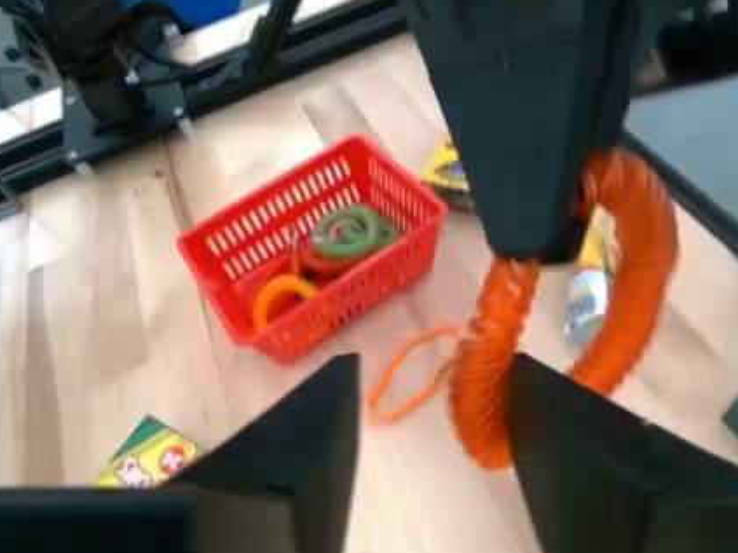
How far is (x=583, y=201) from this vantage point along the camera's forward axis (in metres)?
0.099

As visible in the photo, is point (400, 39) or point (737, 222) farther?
point (400, 39)

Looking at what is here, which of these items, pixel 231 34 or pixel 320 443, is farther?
pixel 231 34

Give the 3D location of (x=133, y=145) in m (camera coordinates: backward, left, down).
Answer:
(-0.558, 0.230, -0.128)

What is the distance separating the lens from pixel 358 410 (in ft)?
0.332

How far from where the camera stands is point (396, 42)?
58.7cm

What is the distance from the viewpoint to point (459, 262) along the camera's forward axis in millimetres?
394

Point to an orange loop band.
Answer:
(627, 279)

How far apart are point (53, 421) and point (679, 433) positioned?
39.4cm

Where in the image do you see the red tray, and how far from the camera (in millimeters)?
[318,252], 388 millimeters

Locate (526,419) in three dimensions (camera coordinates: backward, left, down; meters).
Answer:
(-0.091, -0.026, 0.023)

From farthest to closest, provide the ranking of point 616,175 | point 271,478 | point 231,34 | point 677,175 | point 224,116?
point 231,34, point 224,116, point 677,175, point 616,175, point 271,478

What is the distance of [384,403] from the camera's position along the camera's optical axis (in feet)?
1.123

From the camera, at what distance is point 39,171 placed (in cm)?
55.7

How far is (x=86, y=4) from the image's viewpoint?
1.497ft

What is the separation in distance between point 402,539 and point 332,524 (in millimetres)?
237

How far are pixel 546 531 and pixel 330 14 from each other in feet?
2.043

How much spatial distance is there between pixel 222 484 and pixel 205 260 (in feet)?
1.142

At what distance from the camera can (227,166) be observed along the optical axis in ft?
1.708
